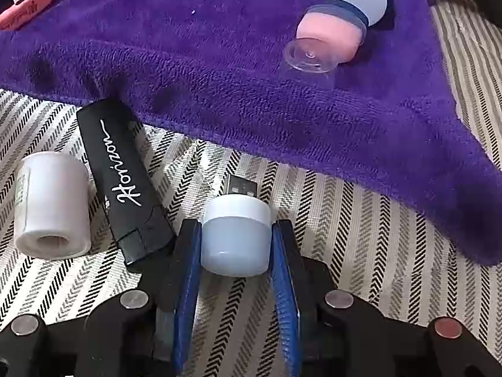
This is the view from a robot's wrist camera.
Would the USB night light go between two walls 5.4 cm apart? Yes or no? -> yes
